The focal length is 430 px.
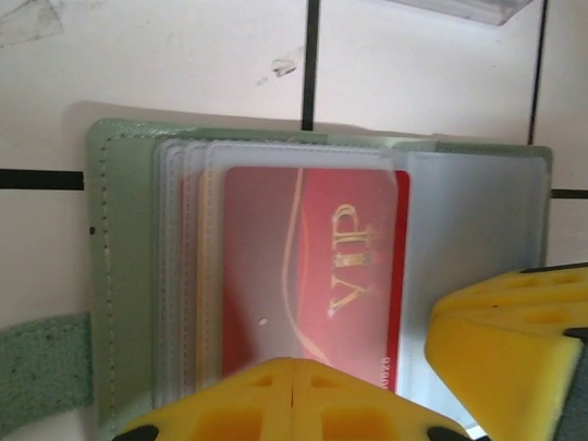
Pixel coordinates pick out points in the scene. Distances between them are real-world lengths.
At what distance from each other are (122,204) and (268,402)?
50mm

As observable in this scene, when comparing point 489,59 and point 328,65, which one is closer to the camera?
point 328,65

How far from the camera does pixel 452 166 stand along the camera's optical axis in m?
0.135

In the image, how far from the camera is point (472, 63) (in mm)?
143

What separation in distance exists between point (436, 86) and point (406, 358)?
0.085m

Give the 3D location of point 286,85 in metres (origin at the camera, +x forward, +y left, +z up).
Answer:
(0.110, 0.002, 0.035)

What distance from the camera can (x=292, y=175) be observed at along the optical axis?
10.5 centimetres

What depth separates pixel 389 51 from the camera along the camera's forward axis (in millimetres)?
125

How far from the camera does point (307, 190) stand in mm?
107

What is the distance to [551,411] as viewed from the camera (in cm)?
9.3

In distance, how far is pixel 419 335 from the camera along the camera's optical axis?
13.4cm

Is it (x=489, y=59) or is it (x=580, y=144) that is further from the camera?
(x=580, y=144)

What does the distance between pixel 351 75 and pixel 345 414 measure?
0.286 feet

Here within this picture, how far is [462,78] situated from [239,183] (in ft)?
0.290

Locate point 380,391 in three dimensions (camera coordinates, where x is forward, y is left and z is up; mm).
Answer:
(76, -15, -30)

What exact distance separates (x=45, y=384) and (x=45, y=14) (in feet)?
0.247

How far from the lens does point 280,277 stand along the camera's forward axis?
106 millimetres

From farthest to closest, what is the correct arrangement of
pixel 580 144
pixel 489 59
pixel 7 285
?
pixel 580 144 → pixel 489 59 → pixel 7 285

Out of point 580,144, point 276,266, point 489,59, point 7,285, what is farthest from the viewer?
point 580,144

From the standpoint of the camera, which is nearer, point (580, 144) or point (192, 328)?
point (192, 328)

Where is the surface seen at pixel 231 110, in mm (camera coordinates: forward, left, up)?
(103, 15, 26)

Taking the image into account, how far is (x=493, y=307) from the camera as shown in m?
0.118

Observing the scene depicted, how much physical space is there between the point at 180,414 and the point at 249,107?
70 mm
